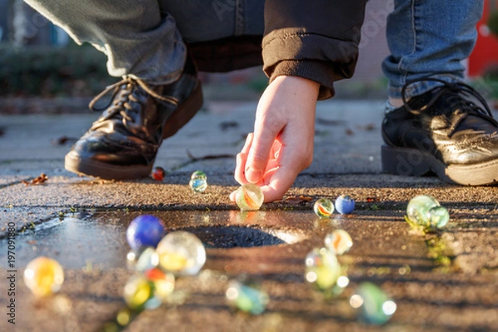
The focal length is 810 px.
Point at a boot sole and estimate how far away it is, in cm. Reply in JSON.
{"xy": [137, 170], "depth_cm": 93.9}
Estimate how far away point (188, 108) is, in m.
1.007
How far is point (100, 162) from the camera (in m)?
0.906
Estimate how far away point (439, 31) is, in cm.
92.5
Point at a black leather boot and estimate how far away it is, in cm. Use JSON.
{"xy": [134, 127], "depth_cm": 93.9}
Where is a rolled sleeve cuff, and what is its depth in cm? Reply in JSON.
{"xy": [308, 73], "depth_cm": 76.1}
